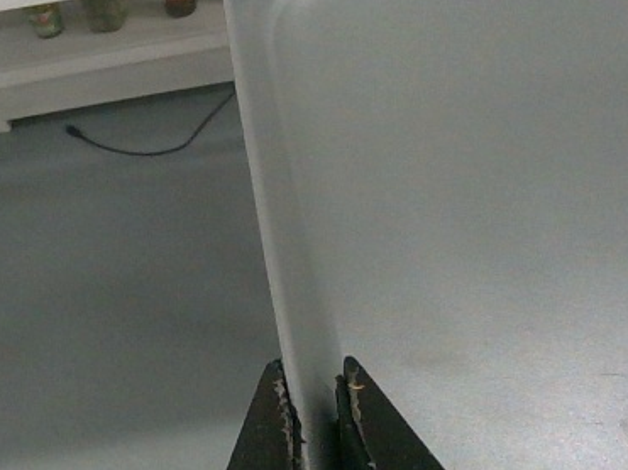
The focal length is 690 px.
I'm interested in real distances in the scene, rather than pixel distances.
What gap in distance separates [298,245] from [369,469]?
0.165 ft

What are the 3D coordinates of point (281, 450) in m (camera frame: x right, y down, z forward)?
(-0.004, 0.025, 0.078)

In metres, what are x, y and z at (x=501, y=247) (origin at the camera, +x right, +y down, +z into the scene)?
(0.033, 0.002, 0.124)

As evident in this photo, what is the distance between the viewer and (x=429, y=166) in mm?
134

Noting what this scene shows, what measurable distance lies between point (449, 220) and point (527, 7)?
0.064m

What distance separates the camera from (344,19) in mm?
158

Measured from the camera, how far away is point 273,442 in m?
0.079

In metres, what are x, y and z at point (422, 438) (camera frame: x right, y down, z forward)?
(0.016, 0.030, 0.101)

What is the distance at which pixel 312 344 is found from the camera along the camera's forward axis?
10.9 centimetres

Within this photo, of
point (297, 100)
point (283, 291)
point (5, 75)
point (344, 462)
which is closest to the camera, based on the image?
point (344, 462)

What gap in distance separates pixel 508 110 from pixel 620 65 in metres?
0.028

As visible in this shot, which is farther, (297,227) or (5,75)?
(5,75)

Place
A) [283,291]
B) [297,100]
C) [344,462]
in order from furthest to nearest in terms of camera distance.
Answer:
1. [297,100]
2. [283,291]
3. [344,462]

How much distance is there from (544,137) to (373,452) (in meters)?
0.082

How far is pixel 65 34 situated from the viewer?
1.325 m

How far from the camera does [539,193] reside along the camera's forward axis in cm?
13.0

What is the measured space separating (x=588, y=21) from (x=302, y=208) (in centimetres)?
8.1

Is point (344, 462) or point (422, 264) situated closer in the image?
point (344, 462)

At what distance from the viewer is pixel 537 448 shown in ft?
0.331

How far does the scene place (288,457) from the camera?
0.254 feet

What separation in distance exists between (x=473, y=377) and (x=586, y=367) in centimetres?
1.8

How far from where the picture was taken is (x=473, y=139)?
5.43 inches

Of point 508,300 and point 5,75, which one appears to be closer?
point 508,300
